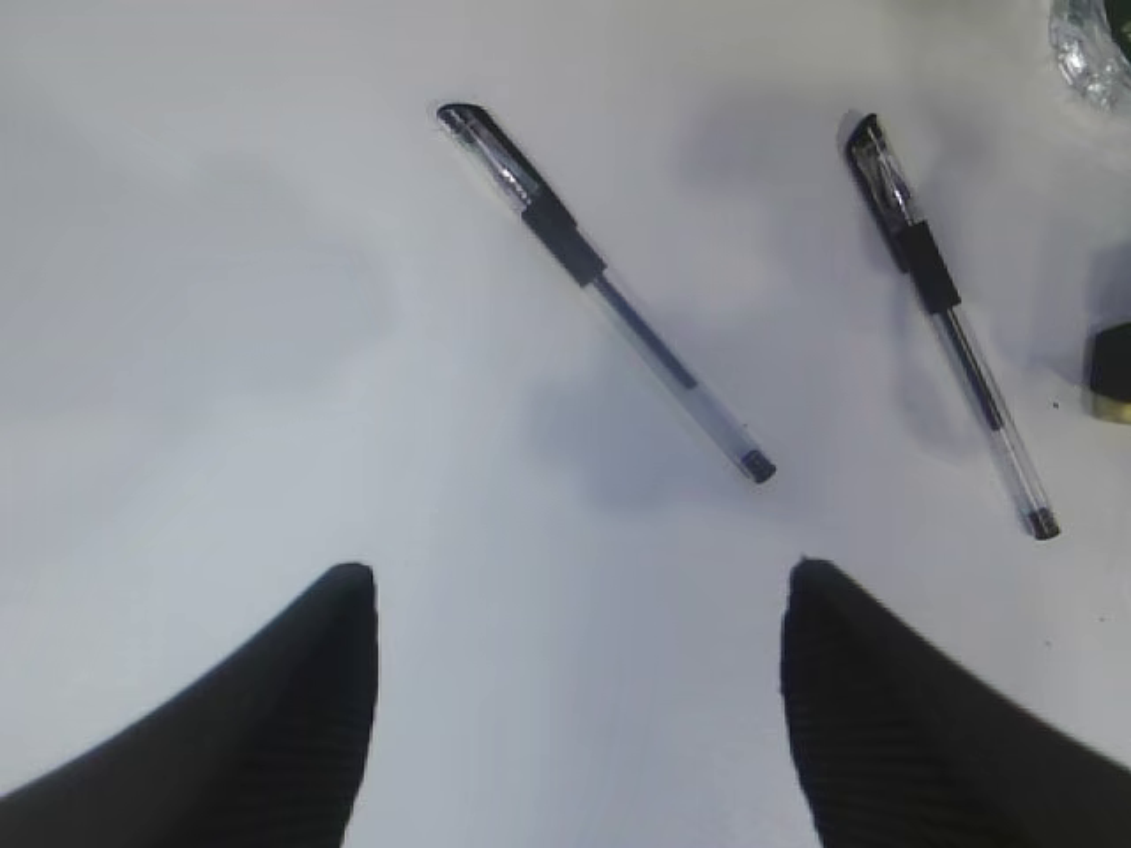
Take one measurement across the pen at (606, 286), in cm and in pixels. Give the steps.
Real size ≈ 14.9 cm
Edges: (453, 104), (767, 477)
Size in pixels = sqrt((767 - 453)^2 + (477 - 104)^2) = 488 px
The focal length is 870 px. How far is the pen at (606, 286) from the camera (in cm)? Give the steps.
Depth = focal length * real size / size in pixels = 870 * 14.9 / 488 = 26.6 cm
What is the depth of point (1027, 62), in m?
0.303
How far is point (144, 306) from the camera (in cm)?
24.7
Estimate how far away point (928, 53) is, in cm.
29.6
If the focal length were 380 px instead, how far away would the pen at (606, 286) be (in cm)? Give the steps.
Depth = focal length * real size / size in pixels = 380 * 14.9 / 488 = 11.6 cm
